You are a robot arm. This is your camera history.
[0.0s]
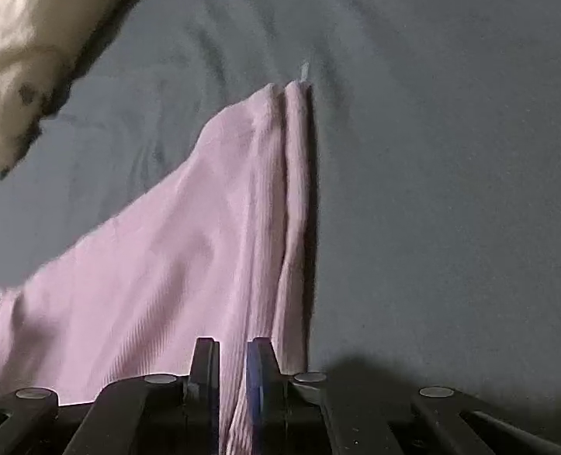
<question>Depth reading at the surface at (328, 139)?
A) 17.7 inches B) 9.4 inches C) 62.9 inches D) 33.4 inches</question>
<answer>B</answer>
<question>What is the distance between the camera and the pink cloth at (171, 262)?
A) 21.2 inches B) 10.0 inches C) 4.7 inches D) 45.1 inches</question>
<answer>B</answer>
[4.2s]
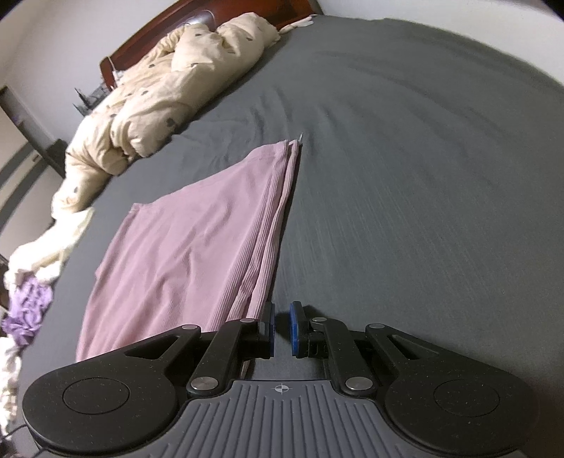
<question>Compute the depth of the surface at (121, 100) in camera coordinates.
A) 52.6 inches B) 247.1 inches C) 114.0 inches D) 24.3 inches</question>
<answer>D</answer>
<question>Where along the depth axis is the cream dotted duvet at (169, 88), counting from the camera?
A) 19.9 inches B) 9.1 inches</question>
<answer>A</answer>
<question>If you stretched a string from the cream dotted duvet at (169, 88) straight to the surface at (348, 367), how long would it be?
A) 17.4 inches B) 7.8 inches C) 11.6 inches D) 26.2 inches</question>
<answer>D</answer>
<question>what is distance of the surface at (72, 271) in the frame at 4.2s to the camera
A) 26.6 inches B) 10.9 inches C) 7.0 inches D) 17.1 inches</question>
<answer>D</answer>
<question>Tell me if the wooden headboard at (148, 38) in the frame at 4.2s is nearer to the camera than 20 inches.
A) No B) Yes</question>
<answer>A</answer>
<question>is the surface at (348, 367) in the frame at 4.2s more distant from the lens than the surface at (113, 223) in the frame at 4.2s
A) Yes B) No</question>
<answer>B</answer>
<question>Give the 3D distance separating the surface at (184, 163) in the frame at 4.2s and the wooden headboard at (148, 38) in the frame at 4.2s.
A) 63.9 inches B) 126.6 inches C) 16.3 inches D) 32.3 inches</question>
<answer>A</answer>
